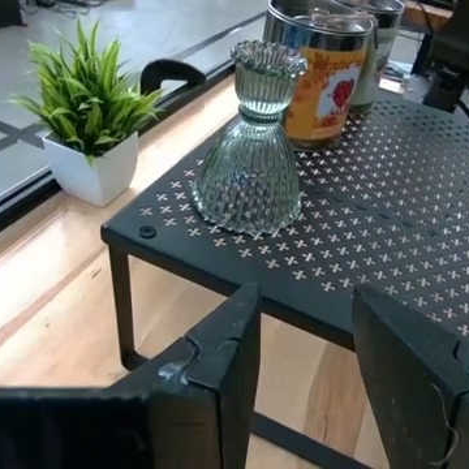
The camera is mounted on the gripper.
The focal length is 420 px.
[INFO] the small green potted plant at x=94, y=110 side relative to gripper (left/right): Left.
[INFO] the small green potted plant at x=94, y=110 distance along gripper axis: 0.29 metres.
